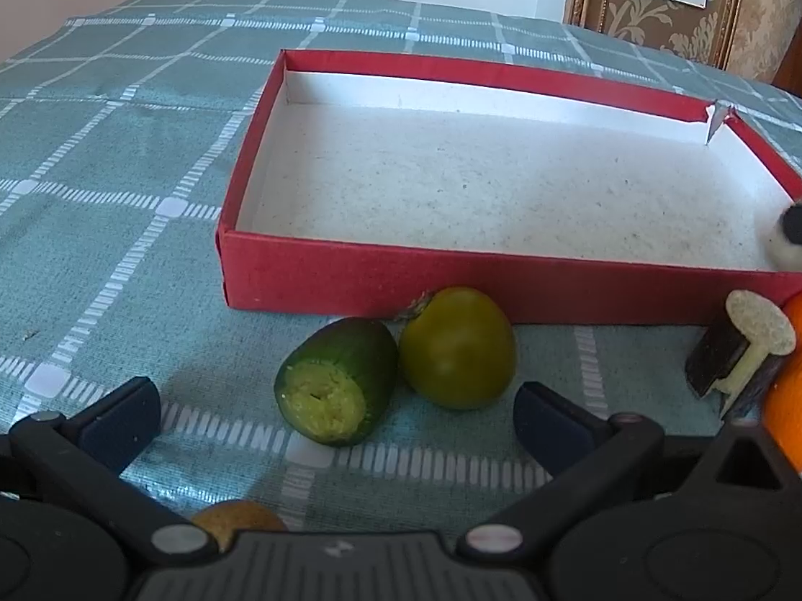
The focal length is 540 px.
- How wide is the cut green fruit located at (334,385) where the fingers would close on it?
A. 8 centimeters
B. 4 centimeters
- B
- Say how far the red box located at (602,206) is from the cut green fruit located at (334,385).
A. 10 centimeters
B. 5 centimeters
C. 19 centimeters
- C
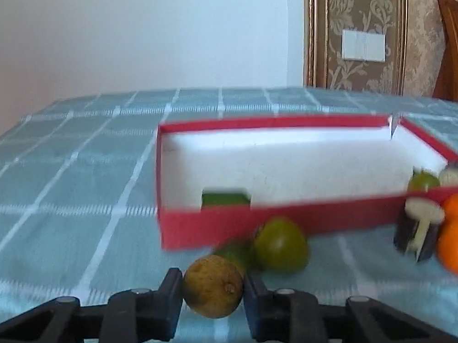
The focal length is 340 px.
- How wide is the green round fruit located at (280,243) where the fingers would close on it?
A. 3 centimeters
B. 1 centimeter
C. 2 centimeters
D. 6 centimeters
- A
- Say how far the red box located at (311,156) is from the green round fruit located at (280,243).
A. 19 centimeters
B. 11 centimeters
C. 33 centimeters
D. 57 centimeters
- A
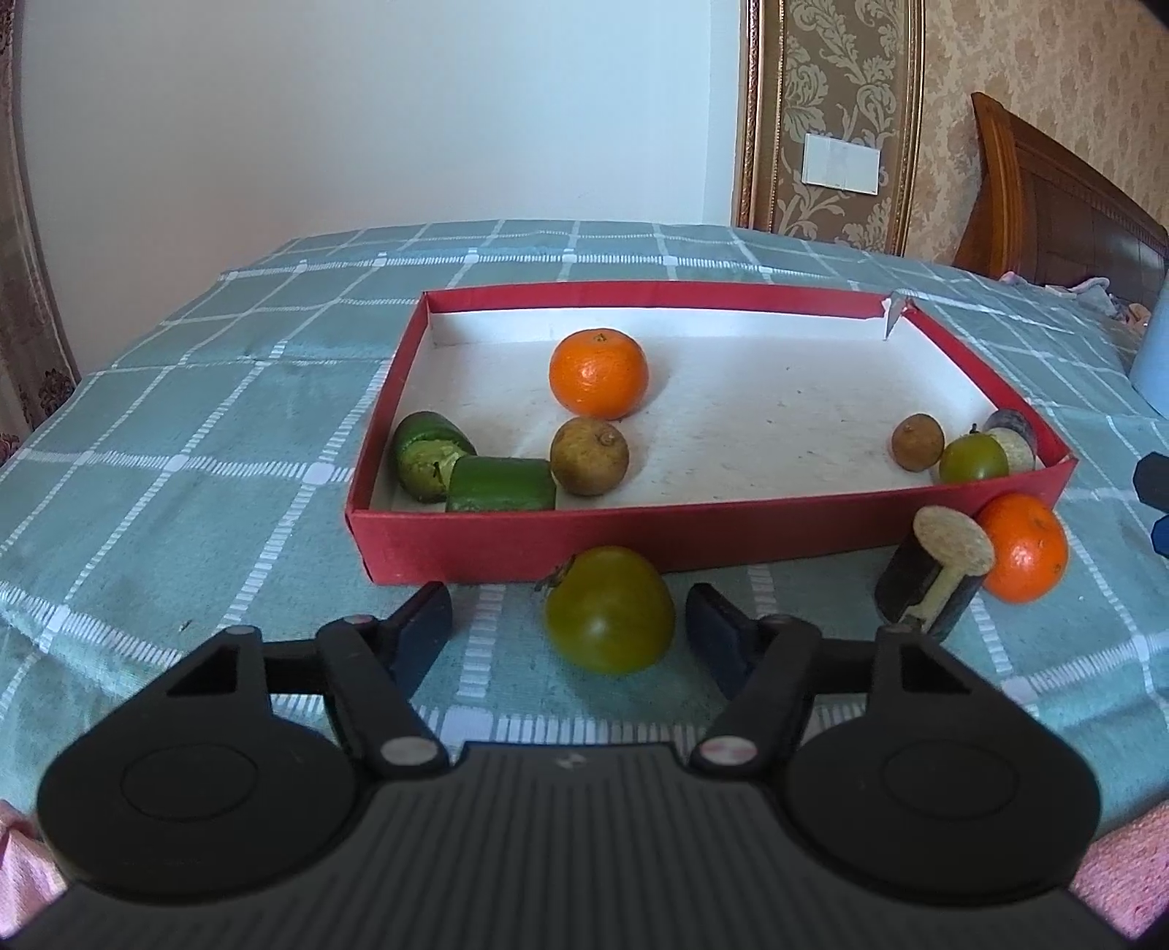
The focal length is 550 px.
- How wide is the brown round fruit located at (590,453) where the fingers would close on it? (in cm)
- 3 centimeters.
- Say how far the green round fruit located at (606,608) is from the brown round fruit located at (590,453).
A. 7 centimeters
B. 11 centimeters
- A
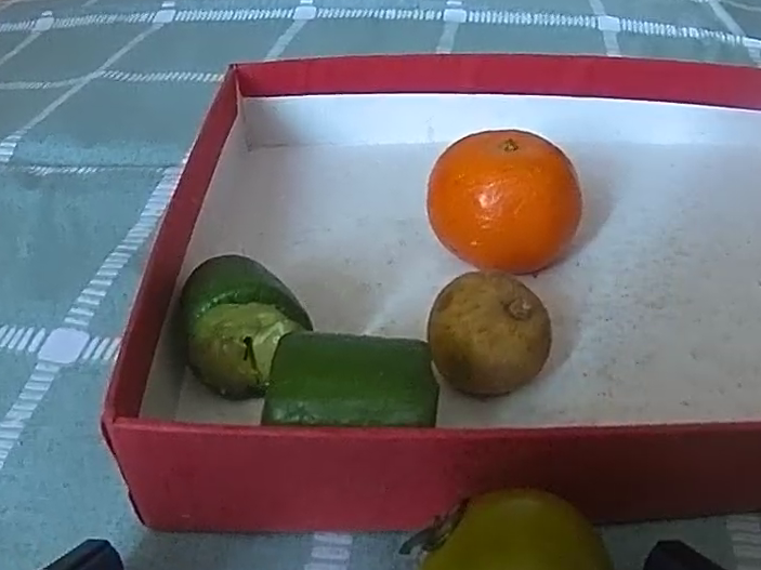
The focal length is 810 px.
- Say how far the brown round fruit located at (488,331) is from the red box located at (692,156).
A. 2 centimeters
B. 8 centimeters
C. 17 centimeters
D. 4 centimeters
- C
